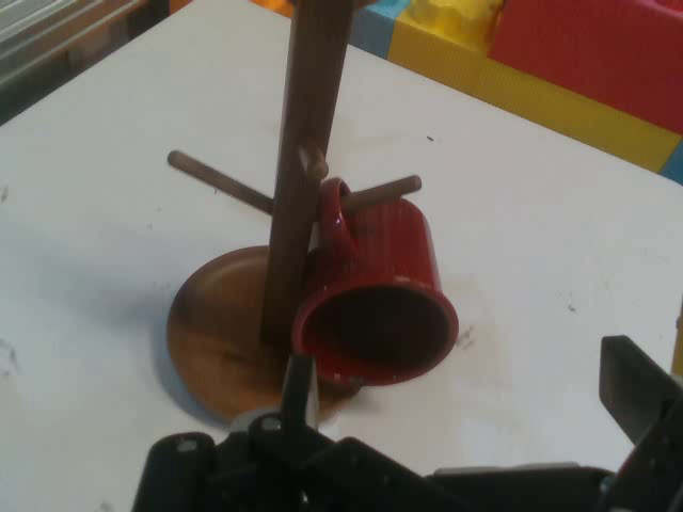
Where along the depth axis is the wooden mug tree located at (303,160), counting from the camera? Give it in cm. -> approximately 27.7 centimeters
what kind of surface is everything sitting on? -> a white, slightly scuffed tabletop
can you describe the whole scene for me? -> a wooden mug tree with a round base stands on a white surface, with a red mug hanging from one of its pegs. black gripper parts show along the bottom edge of the view. in the background there are red, yellow and blue blocky shapes, and some metal-looking rails at the top left.
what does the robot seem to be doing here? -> it seems to be hanging a red mug on a wooden mug tree or taking it off.
